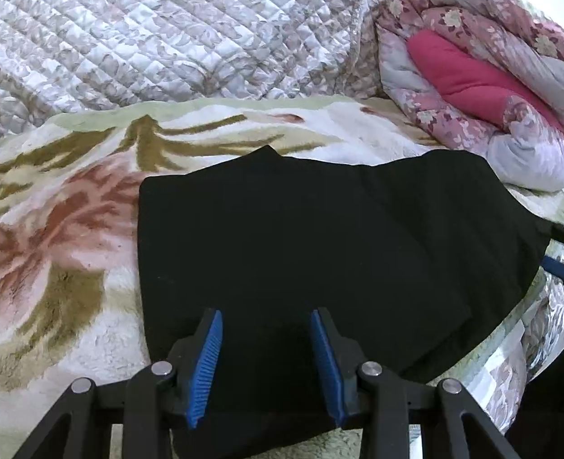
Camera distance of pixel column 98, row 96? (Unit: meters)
approx. 0.346 meters
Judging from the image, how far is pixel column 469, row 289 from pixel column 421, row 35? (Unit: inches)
approx. 20.3 inches
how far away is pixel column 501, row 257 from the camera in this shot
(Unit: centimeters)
approx. 18.9 centimeters
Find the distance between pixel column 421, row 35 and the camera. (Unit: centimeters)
approx. 40.4 centimeters
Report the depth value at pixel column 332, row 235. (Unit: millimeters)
approx. 181 millimeters
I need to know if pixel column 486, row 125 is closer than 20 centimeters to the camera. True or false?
false
